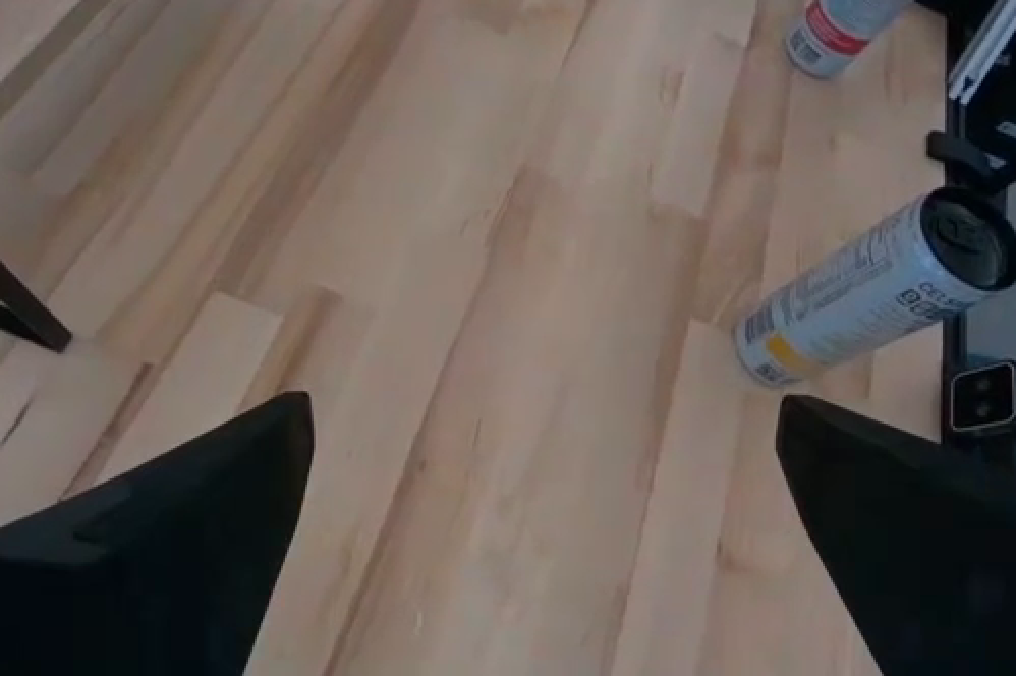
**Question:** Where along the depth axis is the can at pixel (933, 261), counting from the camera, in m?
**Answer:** 0.294

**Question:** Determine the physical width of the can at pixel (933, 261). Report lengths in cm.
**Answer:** 5.3

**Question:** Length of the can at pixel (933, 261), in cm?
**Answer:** 15.7

